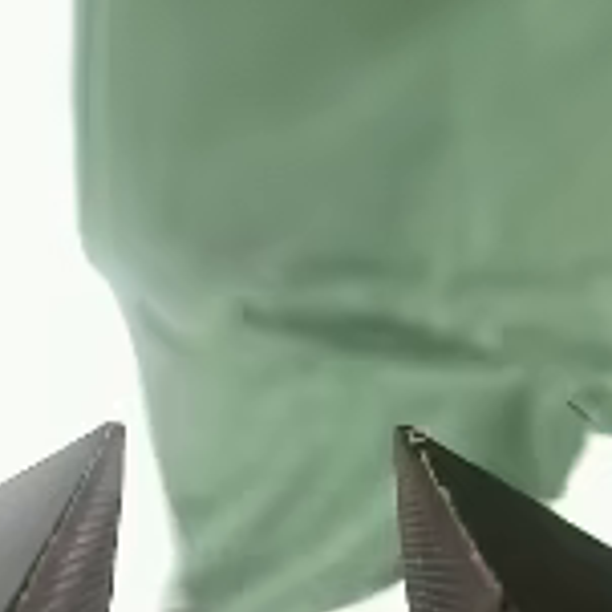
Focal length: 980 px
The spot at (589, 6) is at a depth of 280 mm.
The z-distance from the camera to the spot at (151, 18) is 217 mm.
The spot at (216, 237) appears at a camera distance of 264 mm.
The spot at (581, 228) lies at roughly 342 mm from the camera.
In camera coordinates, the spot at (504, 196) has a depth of 313 mm.
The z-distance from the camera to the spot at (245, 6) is 226 mm.
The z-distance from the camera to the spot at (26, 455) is 278 mm.
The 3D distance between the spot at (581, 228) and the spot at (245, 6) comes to 166 mm.
